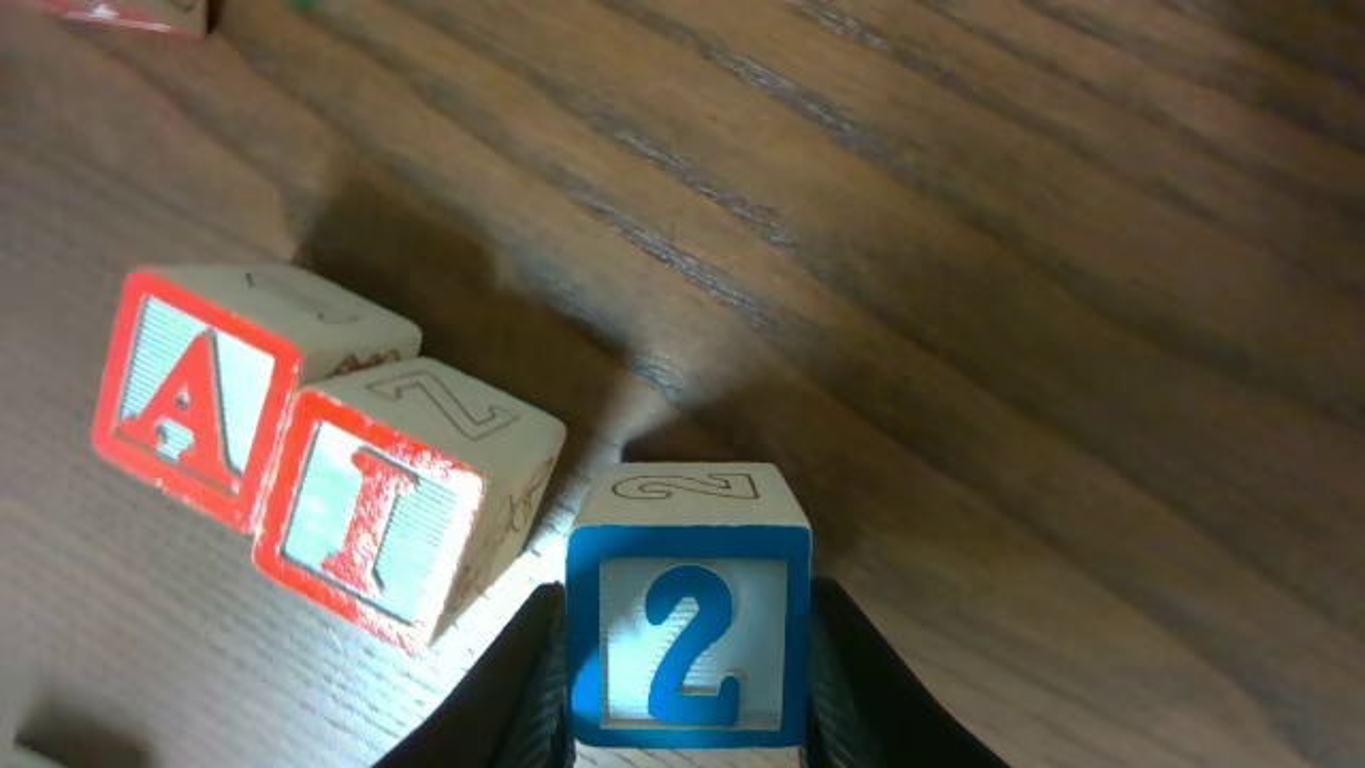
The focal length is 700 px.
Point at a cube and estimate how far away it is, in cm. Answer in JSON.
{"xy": [414, 461], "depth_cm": 9.1}
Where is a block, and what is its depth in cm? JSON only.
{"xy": [689, 540], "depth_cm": 8.2}
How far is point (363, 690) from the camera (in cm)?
13.6
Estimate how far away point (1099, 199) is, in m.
0.097
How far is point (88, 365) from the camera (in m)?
0.136
